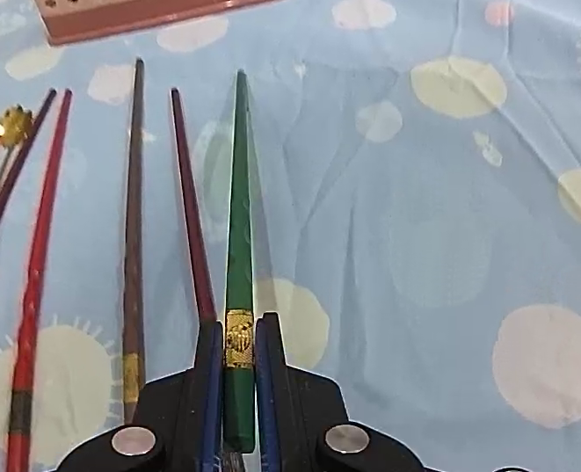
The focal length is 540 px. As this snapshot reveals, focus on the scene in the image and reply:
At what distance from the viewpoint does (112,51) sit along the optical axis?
0.340 m

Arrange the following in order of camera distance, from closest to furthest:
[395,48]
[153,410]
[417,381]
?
1. [153,410]
2. [417,381]
3. [395,48]

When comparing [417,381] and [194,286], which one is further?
[194,286]

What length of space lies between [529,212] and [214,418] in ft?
0.599

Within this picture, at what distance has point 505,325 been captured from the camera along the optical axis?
194 millimetres

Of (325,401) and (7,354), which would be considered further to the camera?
(7,354)

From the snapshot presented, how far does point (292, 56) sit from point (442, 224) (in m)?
0.142

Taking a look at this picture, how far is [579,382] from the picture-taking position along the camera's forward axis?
0.174 metres

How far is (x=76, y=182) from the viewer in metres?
0.271

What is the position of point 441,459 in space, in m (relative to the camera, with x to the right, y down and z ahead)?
(0.052, 0.075, 0.169)

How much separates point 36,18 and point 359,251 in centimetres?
34.9

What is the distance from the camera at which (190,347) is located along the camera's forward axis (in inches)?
8.21

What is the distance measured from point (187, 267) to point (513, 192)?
14.7 cm

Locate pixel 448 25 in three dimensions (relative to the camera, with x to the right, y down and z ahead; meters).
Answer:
(0.098, -0.126, 0.305)

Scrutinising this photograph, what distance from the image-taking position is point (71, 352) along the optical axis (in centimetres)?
21.2

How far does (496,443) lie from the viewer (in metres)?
0.168

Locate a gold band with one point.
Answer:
[241, 338]

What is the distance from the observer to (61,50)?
353 mm
